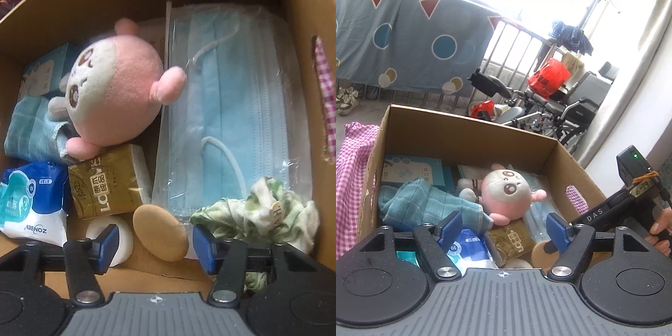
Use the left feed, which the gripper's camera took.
| distant one of the pink plush toy at (x=111, y=95), the gold tissue pack at (x=108, y=189) | gold tissue pack |
| the gold tissue pack at (x=108, y=189) real width (millimeters) | 51 |
| the green-white scrunchie at (x=261, y=213) depth value (millimeters) | 117 |
| the tan round puff at (x=160, y=232) depth estimate (millimeters) | 168 |
| the blue-white wipes pack at (x=33, y=207) ↔ the tan round puff at (x=160, y=232) distance (millimeters) | 140 |
| farther from lens, the folded blue towel at (x=33, y=135) or the white round puff at (x=125, y=240) | folded blue towel |
